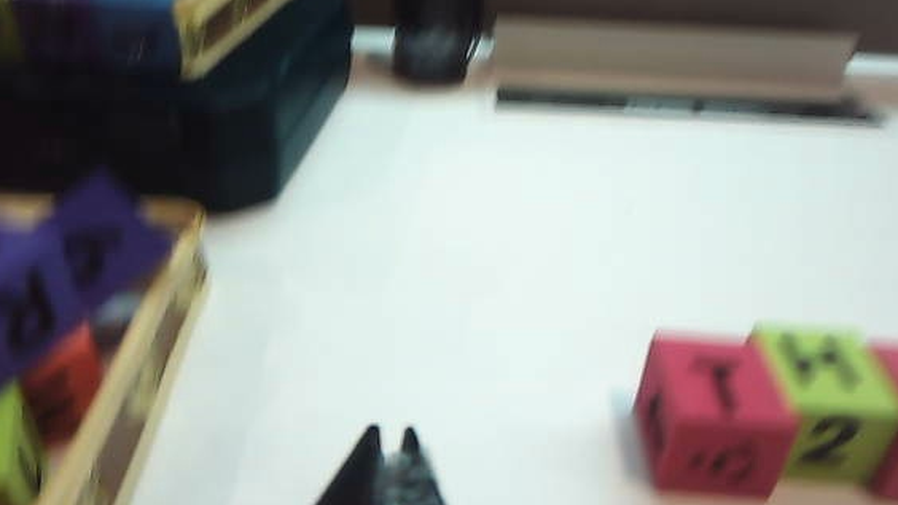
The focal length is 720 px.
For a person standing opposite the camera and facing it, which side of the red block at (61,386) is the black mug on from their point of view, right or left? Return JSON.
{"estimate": "left"}

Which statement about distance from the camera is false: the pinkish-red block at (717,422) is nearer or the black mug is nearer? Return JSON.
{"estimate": "the black mug is nearer"}

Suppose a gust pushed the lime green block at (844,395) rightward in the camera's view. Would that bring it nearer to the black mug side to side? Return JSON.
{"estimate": "no"}

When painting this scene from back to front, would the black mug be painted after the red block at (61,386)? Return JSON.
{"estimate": "no"}

